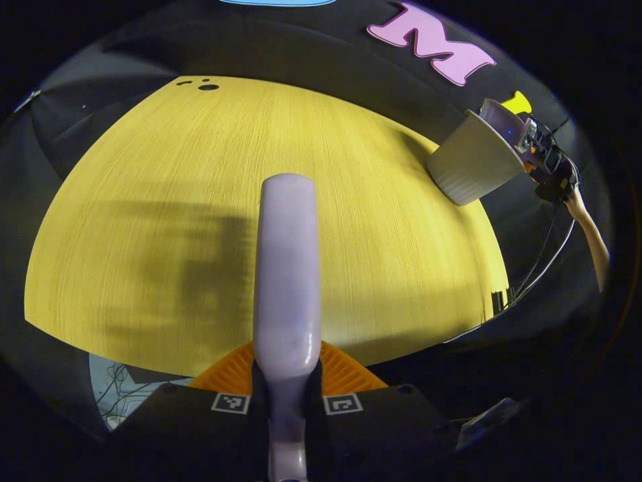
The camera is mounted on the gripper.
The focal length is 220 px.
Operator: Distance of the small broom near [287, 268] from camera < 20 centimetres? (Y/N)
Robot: Y.
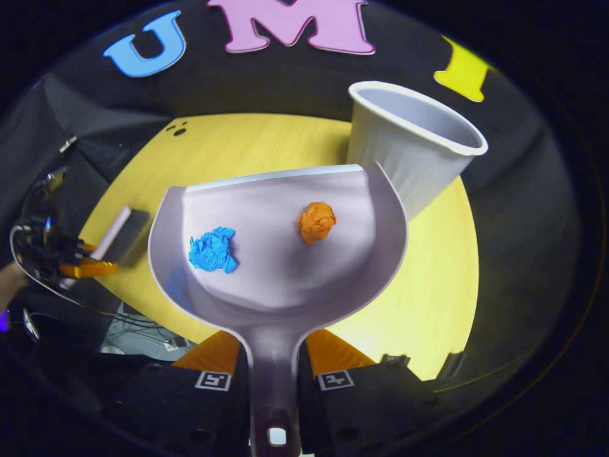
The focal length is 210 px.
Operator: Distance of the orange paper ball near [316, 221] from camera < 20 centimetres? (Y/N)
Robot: Y.
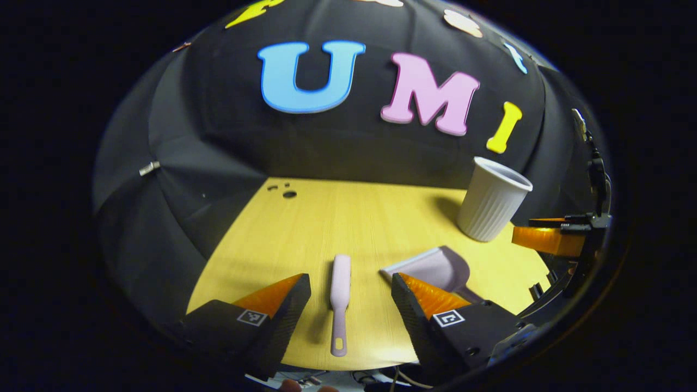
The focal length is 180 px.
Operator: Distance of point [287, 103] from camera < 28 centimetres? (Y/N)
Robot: N.
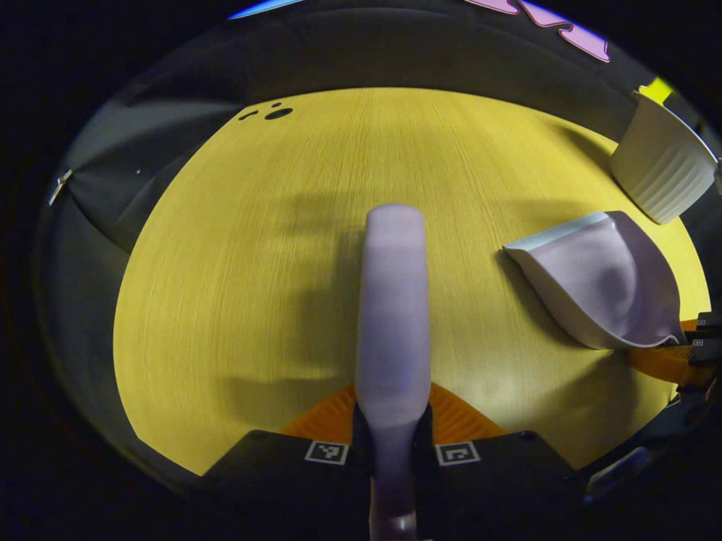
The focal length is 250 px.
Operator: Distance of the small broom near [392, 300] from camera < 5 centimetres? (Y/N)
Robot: N.
